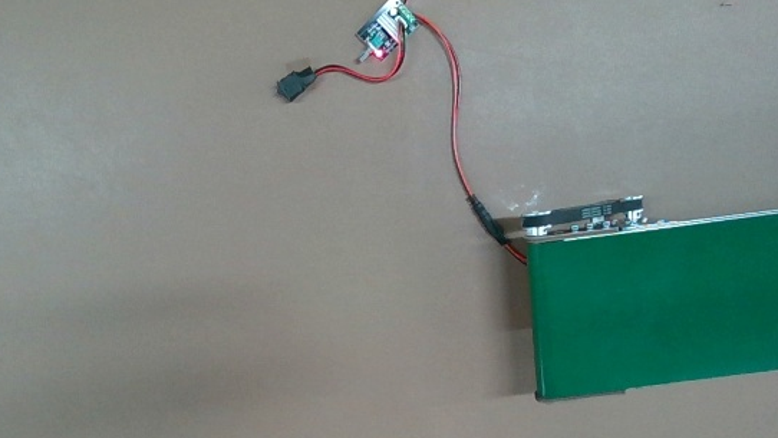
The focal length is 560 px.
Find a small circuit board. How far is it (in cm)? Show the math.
Pixel: (379, 33)
Endpoints: (360, 56), (407, 9)
Size in the image = √((407 - 360)² + (56 - 9)²) = 66 px
True size ≈ 6.0 cm
Distance = focal length × true size / size in the image = 560 × 6.0 / 66 = 50.9 cm
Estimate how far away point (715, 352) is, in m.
0.506
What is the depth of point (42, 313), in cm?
57.7
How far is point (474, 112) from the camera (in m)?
0.544
